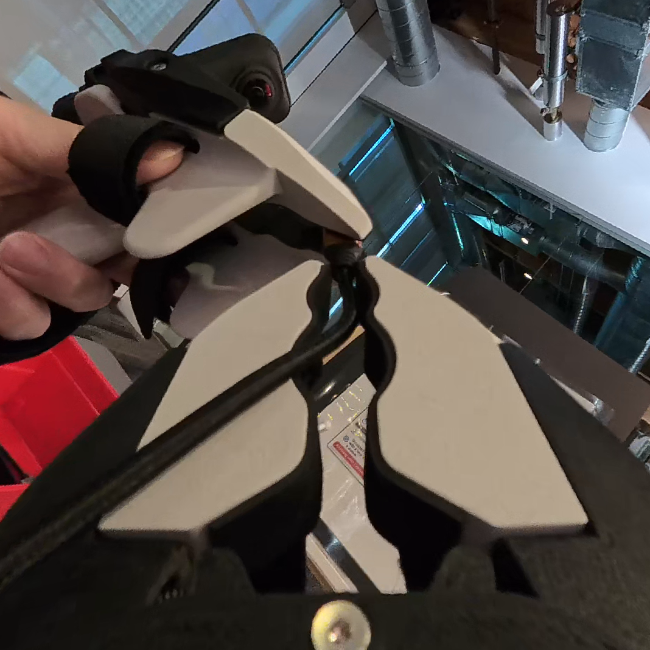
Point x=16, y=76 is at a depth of 251 cm.
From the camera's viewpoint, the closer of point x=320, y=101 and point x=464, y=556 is point x=464, y=556.
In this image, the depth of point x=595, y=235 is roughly 347 cm.
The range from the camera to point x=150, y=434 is 8 cm.
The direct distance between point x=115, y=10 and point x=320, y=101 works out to 147 cm.
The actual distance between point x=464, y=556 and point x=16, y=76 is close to 320 cm.
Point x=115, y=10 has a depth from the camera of 261 cm.
